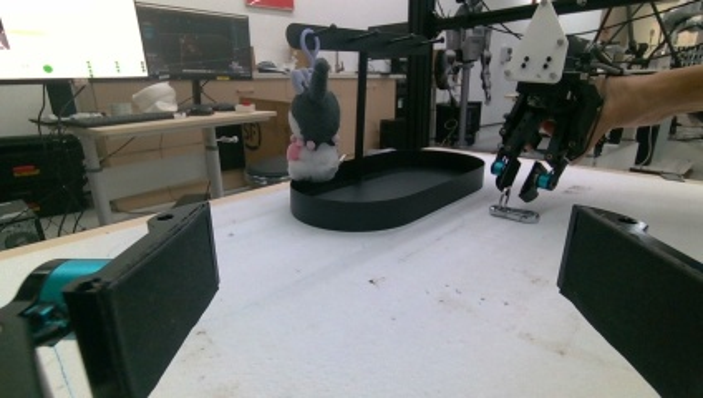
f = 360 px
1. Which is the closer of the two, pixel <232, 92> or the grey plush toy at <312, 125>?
The grey plush toy at <312, 125>
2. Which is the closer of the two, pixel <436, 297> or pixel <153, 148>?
Pixel <436, 297>
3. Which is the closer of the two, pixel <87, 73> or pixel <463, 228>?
Pixel <463, 228>
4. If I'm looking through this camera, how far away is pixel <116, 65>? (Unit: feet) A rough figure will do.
~5ft
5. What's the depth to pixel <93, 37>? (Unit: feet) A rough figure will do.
~5ft
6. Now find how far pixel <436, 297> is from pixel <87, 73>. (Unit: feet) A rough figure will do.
~6ft
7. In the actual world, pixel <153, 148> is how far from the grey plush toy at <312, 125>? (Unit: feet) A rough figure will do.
~7ft
